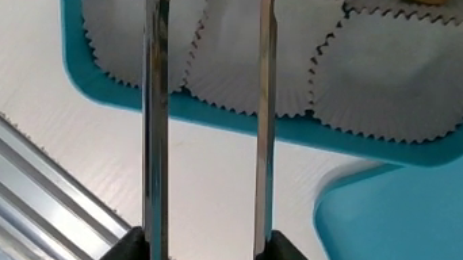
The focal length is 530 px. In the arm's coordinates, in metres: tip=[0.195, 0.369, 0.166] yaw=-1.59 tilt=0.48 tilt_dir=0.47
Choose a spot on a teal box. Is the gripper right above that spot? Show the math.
Teal box: at (194, 107)
Going straight down, the gripper lands at: (267, 108)
Error right in the image ≈ -0.035 m
Error up in the image ≈ -0.003 m
Image right, in the arm's axes = (cos(yaw), sin(yaw)) = (cos(-1.59), sin(-1.59)) = (-0.019, -1.000)
Image up, in the arm's axes = (-sin(yaw), cos(yaw)) = (1.000, -0.019)
Move = error right × image right + error up × image up = -0.035 × (-0.019, -1.000) + (-0.003) × (1.000, -0.019) = (-0.002, 0.035) m
New position = tip + move = (0.195, 0.369) + (-0.002, 0.035) = (0.193, 0.404) m
Length of the move = √((-0.002)² + 0.035²) = 0.035 m
Lined up (within 0.02 m)? 0.035 ≥ 0.02, so no
